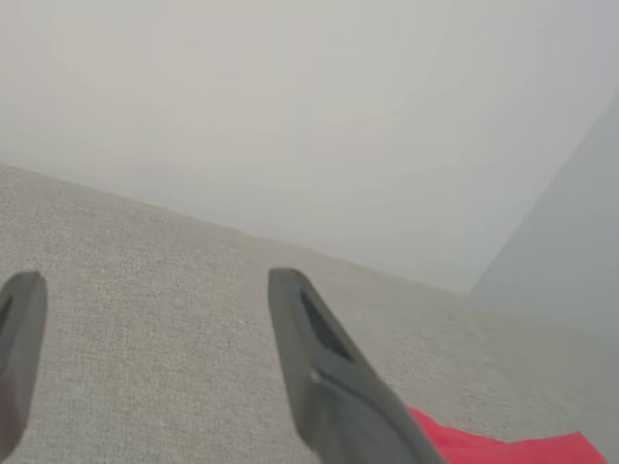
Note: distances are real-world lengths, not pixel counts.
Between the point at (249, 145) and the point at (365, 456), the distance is 0.65 m.
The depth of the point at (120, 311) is 0.32 m.
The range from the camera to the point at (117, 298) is 0.33 m.
